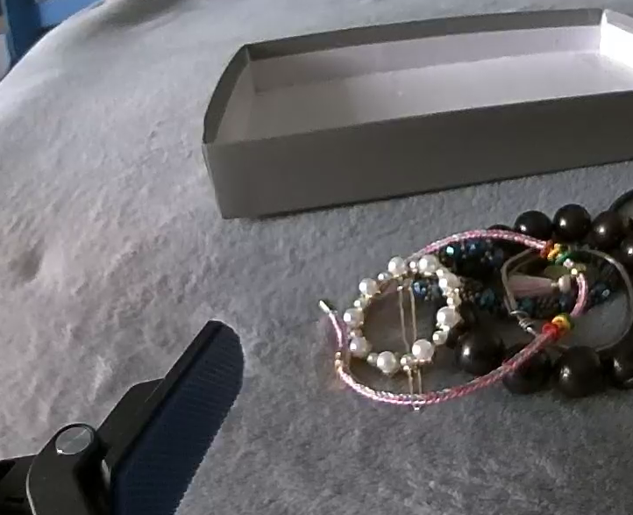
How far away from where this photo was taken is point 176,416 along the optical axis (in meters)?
0.09

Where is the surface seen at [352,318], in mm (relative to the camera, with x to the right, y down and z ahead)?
(11, 19, 171)

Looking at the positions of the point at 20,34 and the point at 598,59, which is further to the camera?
the point at 20,34

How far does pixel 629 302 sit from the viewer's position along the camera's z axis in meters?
0.15

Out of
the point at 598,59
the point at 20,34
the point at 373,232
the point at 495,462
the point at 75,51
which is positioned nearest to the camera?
the point at 495,462

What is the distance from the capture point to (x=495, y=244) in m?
0.18

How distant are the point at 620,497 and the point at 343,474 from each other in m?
0.07

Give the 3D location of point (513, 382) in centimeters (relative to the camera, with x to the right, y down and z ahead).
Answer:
(5.1, 3.5, 13.8)

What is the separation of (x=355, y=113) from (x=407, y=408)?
8.86 inches

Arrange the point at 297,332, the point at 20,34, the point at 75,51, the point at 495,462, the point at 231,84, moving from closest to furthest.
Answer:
the point at 495,462
the point at 297,332
the point at 231,84
the point at 75,51
the point at 20,34

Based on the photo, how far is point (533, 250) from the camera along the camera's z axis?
0.569 ft

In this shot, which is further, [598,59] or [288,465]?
[598,59]

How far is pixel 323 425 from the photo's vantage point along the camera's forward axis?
0.14 m

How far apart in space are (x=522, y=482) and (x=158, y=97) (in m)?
0.40

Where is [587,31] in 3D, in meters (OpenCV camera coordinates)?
(0.212, -0.180, 0.365)

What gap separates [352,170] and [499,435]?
0.13 m

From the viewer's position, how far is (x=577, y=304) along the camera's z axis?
15.1 cm

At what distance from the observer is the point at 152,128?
1.183 feet

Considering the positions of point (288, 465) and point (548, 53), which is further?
point (548, 53)

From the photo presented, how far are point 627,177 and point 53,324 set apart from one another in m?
0.26

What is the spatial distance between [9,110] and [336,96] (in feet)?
1.04

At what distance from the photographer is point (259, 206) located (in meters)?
0.23

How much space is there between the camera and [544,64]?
354mm
